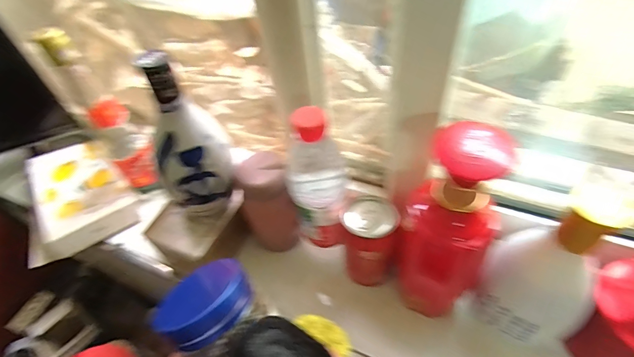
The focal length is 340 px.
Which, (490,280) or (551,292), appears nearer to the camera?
(551,292)

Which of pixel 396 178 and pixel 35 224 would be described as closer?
pixel 396 178

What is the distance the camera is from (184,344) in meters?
0.20

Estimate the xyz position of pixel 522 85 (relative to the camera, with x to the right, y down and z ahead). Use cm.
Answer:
(123.2, -56.1, 206.7)

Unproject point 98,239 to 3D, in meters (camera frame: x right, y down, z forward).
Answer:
(-0.320, 0.090, 0.504)

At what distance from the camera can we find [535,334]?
31.7 centimetres

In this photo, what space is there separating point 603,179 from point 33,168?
0.90 m

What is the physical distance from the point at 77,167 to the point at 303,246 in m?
0.40

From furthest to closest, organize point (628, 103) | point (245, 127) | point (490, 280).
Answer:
point (628, 103) → point (245, 127) → point (490, 280)

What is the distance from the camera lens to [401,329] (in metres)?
0.47

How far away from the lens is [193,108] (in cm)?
34.9

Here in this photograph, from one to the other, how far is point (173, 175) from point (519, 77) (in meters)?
2.23

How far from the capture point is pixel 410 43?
1.13m

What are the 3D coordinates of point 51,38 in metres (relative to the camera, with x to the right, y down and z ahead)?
(-0.285, -0.150, 0.368)

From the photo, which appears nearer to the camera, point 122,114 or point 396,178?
point 396,178

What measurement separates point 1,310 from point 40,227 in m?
0.33

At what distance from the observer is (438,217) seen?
294 millimetres

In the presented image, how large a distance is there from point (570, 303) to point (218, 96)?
1.689ft

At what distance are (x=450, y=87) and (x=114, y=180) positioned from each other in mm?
693

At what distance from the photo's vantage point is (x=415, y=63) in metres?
1.15

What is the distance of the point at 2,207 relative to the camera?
59.7 centimetres

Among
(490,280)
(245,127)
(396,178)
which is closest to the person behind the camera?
(490,280)

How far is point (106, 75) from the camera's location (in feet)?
2.04
